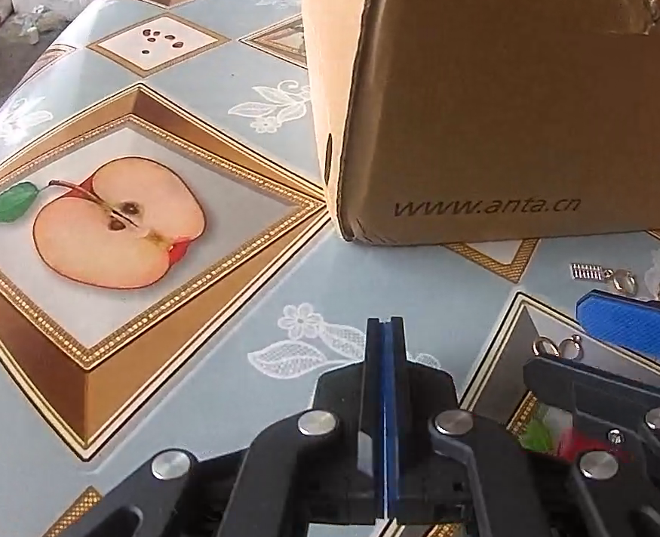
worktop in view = yes
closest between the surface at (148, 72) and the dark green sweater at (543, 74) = dark green sweater not found
